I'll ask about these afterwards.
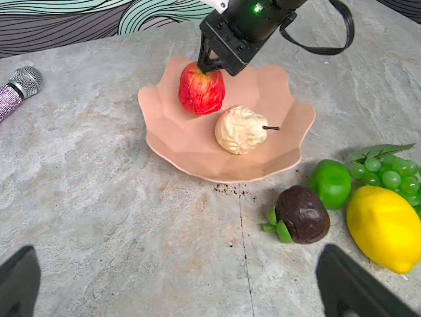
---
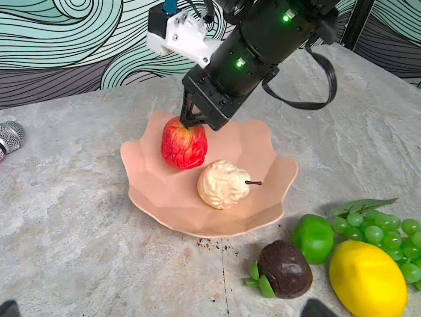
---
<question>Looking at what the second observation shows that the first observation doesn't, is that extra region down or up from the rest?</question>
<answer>up</answer>
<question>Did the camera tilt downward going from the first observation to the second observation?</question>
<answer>no</answer>
